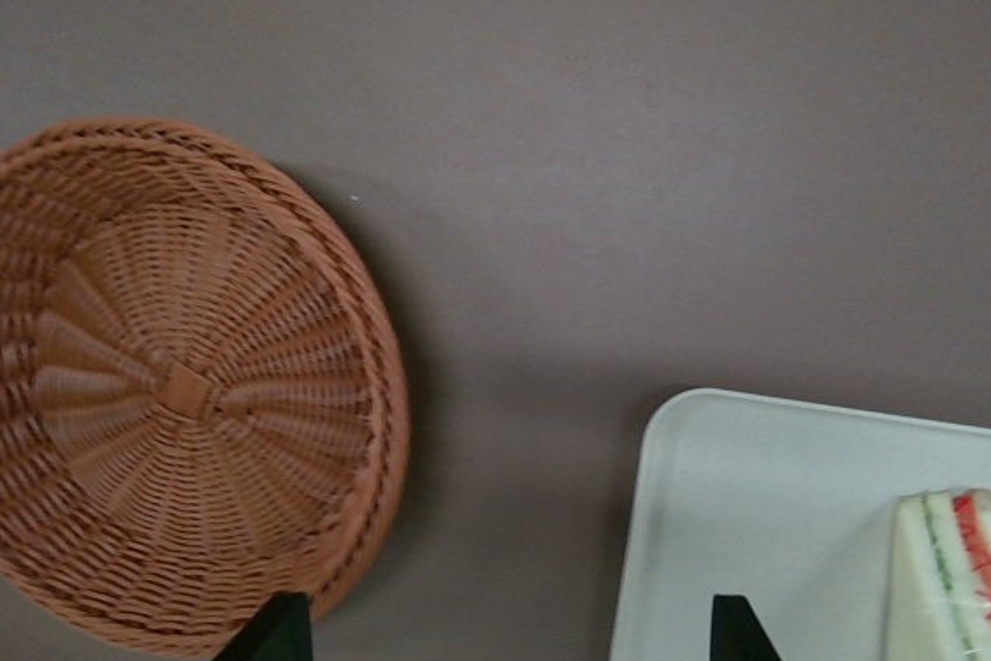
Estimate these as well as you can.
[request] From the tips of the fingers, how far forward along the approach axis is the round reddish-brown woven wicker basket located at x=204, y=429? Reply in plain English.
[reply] 24.3 cm ahead.
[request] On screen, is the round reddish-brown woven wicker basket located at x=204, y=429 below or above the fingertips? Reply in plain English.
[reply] The round reddish-brown woven wicker basket located at x=204, y=429 appears above the fingertips in the picture.
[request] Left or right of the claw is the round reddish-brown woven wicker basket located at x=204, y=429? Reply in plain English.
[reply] The answer is left.
